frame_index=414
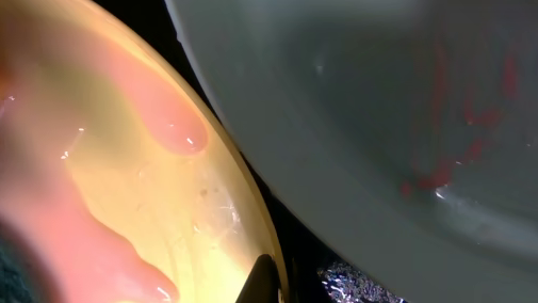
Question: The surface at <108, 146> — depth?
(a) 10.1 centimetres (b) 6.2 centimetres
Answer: (a)

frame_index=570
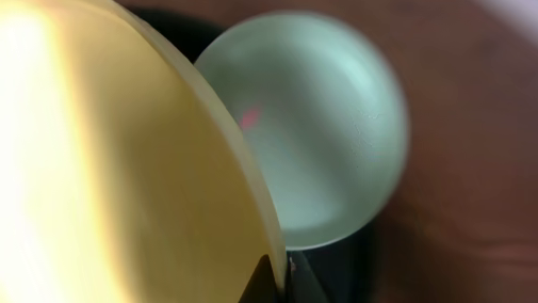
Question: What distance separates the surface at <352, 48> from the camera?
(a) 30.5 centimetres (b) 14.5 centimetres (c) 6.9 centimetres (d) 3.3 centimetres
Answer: (a)

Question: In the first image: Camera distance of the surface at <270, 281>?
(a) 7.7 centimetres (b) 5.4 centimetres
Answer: (a)

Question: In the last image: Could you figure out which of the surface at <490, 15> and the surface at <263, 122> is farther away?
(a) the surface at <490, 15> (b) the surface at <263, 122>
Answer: (a)

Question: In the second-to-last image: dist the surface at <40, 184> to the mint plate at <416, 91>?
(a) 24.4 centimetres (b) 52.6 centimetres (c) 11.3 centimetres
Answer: (c)

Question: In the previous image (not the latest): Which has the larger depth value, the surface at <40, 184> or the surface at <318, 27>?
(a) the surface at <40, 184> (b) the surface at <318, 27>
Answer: (a)

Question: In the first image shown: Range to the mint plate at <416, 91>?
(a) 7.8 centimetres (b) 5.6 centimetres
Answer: (a)

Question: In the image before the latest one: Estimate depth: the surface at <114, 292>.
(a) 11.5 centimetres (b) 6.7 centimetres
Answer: (a)

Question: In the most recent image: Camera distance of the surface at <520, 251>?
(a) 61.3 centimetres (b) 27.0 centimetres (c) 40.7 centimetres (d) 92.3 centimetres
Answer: (c)

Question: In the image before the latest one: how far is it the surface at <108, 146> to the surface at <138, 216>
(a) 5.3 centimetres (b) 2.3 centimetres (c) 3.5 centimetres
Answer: (b)

